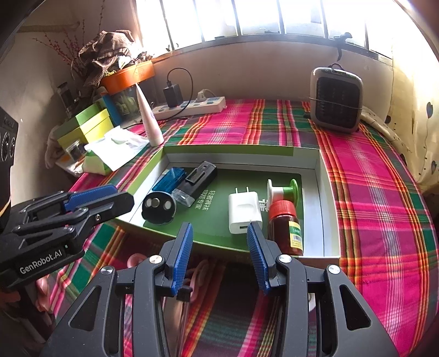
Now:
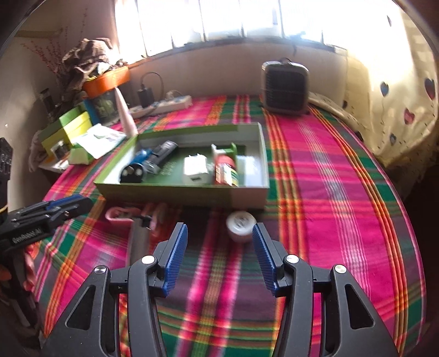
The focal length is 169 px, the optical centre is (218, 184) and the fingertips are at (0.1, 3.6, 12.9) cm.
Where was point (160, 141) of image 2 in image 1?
[194, 159]
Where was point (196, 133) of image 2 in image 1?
[239, 153]
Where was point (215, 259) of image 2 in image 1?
[265, 332]
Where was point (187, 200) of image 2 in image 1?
[234, 257]
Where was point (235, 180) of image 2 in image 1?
[299, 240]
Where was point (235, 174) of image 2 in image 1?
[298, 230]
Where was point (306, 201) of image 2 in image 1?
[365, 260]
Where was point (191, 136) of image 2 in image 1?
[232, 156]
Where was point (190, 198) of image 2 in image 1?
[238, 255]
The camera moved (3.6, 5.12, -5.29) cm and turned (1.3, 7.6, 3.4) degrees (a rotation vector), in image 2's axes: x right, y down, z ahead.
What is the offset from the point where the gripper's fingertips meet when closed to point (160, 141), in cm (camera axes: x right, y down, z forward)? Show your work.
Same point in image 1: (194, 159)
Lens distortion: too large to triangulate
Depth by eye ≈ 30.9 cm
Right of the camera ≈ -11.2 cm
Down from the camera ≈ -8.3 cm
From the fingertips = (right, down, depth) − fingertips = (-11.2, -8.3, 30.9) − (0.1, 3.6, 12.9) = (-11.3, -11.9, 18.0) cm
If I closed now, would that point be between the fingertips? no
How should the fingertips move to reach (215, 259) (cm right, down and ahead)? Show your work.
Same point in image 1: (265, 332)
Lens distortion: too large to triangulate
Depth by eye ≈ 15.0 cm
Right of the camera ≈ -0.3 cm
Down from the camera ≈ 7.1 cm
From the fingertips = (right, down, depth) − fingertips = (-0.3, 7.1, 15.0) − (0.1, 3.6, 12.9) = (-0.4, 3.5, 2.1) cm
If I closed now, would that point be between the fingertips? no
